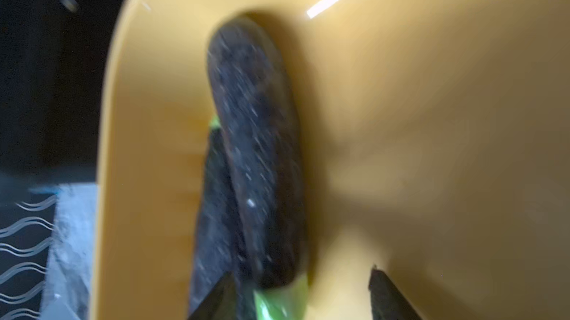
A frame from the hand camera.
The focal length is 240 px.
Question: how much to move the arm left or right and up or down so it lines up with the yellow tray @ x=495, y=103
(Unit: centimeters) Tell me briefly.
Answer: Approximately 6.7 cm right and 6.2 cm up.

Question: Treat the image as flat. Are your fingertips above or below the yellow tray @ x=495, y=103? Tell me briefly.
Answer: The fingertips appear below the yellow tray @ x=495, y=103 in the image.

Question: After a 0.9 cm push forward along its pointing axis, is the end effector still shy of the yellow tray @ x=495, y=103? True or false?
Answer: True

